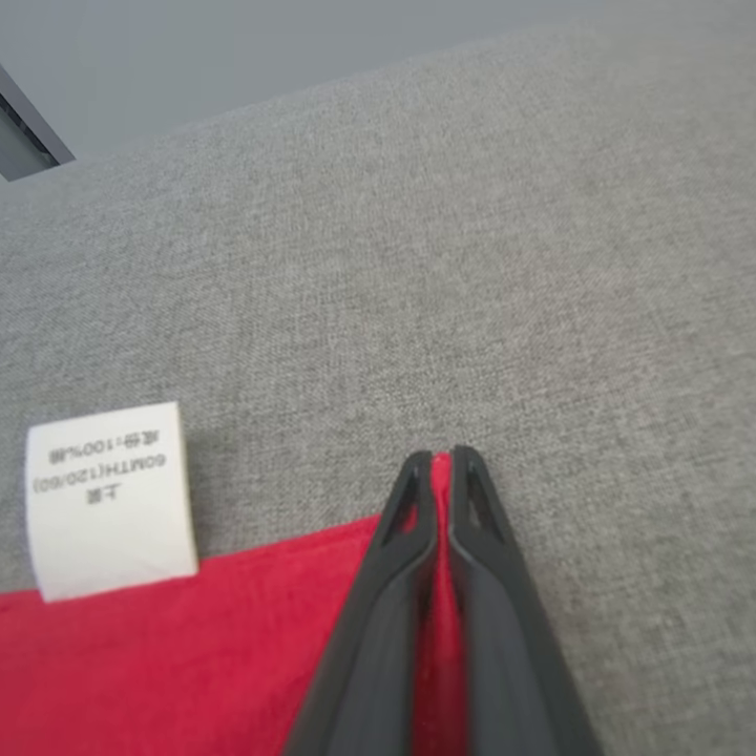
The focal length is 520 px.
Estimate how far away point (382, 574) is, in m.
0.07
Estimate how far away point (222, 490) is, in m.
0.10
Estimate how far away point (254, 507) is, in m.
0.09
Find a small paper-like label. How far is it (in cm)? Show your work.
Position in the image: (106, 479)
Edge pixels: (94, 415), (120, 587)
Span in the image = √((120 − 94)² + (587 − 415)²) = 174 px
Real span ≈ 3.0 cm
Distance = focal length × real span / span in the image = 520 × 3.0 / 174 = 9.0 cm
